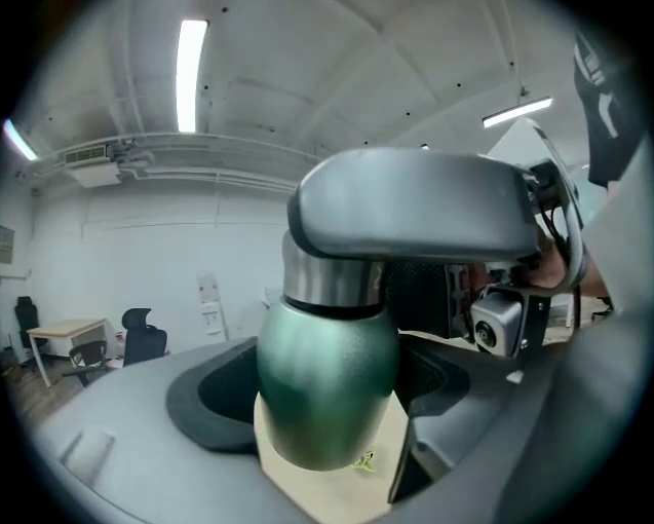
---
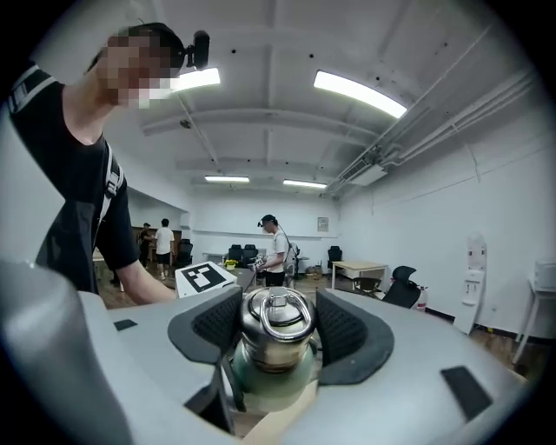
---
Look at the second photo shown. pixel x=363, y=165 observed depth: 2.4 m
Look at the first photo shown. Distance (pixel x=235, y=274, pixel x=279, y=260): 0.8 m
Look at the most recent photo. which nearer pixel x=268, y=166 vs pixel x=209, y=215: pixel x=268, y=166
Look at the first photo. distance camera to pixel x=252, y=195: 2.6 m
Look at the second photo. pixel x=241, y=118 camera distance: 2.0 m
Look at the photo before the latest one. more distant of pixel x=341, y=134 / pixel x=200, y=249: pixel x=341, y=134
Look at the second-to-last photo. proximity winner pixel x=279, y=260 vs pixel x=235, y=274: pixel x=235, y=274
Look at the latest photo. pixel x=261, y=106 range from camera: 1.9 m
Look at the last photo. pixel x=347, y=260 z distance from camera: 4.0 m
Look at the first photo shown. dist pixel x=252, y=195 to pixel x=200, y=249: 1.3 m
